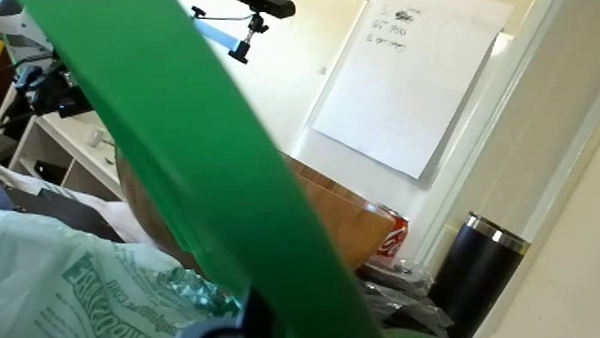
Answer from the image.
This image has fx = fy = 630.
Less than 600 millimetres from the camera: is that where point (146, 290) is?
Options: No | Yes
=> Yes
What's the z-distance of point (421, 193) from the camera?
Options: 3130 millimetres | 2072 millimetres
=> 2072 millimetres
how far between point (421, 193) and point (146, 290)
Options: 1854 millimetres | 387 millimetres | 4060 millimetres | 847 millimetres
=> 1854 millimetres
